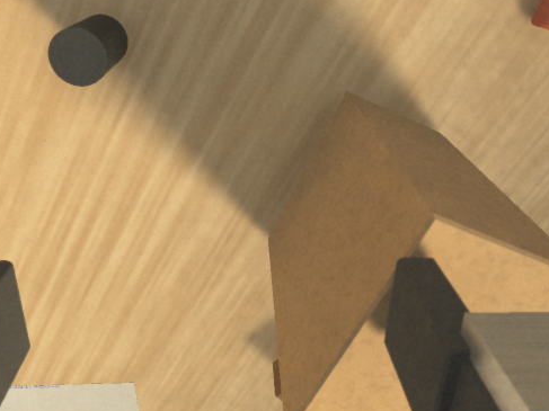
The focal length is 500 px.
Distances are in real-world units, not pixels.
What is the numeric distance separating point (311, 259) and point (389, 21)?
0.085 metres

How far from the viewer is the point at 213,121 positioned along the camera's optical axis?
18.3 cm

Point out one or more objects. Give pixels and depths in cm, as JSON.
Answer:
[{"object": "cap", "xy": [87, 50], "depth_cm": 14.0}, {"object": "box", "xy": [352, 253], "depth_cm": 12.7}]

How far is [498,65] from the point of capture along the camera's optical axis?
180mm

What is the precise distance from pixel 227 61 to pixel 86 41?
0.050 meters

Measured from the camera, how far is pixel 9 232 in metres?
0.200

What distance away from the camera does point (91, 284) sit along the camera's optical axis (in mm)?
214

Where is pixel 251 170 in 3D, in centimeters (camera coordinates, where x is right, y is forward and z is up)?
(-0.9, 19.3, 1.4)

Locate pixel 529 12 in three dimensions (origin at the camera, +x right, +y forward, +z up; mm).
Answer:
(86, 172, 66)

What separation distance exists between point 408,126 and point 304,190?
42 millimetres

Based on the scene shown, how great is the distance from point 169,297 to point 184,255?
0.077 ft

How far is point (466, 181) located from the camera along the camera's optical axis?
13.7 centimetres

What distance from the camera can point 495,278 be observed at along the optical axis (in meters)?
0.107

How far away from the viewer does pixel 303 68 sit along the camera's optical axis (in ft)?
0.576

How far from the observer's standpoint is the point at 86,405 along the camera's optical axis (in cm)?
24.7
